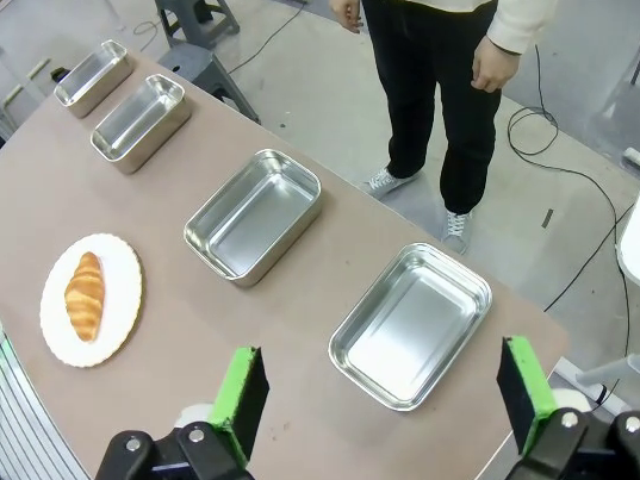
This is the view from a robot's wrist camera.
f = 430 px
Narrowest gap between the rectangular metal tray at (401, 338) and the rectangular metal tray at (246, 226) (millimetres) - 124 mm
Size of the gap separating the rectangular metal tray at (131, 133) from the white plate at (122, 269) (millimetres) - 113 mm
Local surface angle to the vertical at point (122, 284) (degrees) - 84°
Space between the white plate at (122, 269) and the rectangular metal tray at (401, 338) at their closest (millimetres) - 298 mm
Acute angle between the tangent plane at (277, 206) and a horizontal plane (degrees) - 1°
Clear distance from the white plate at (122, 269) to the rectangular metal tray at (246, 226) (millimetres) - 92 mm
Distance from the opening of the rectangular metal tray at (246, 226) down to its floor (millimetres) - 52 mm
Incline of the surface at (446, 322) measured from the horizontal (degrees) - 2°
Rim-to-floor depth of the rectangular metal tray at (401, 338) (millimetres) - 49 mm
